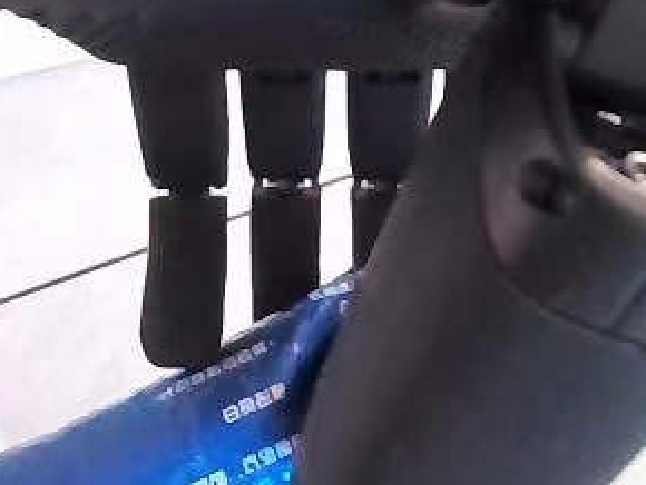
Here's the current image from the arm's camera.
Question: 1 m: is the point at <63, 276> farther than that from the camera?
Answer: No.

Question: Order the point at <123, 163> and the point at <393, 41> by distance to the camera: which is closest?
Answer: That's the point at <393, 41>.

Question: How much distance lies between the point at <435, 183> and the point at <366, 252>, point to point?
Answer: 0.080 m

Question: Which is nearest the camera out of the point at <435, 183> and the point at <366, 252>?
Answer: That's the point at <435, 183>.

